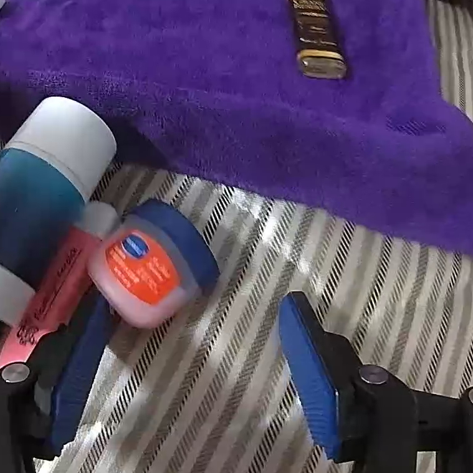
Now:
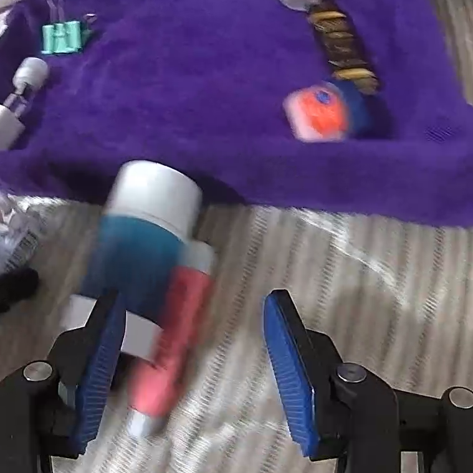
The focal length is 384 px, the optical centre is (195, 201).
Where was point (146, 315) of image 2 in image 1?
[21, 269]
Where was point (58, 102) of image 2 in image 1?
[4, 33]
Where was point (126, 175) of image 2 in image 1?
[40, 109]
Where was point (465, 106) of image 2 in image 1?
[440, 103]
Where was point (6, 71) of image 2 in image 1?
out of view
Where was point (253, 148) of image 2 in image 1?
[186, 98]
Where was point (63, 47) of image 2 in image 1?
out of view
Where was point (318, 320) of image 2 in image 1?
[227, 316]
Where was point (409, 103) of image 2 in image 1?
[377, 97]
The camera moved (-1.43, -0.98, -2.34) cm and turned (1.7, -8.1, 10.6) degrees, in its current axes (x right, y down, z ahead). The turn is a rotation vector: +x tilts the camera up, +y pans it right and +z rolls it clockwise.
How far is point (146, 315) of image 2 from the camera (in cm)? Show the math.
In image 1: (21, 269)
Lens distortion: too large to triangulate
Depth: about 13.6 cm
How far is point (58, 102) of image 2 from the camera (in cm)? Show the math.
In image 1: (4, 33)
Lens distortion: too large to triangulate
Depth: about 25.7 cm
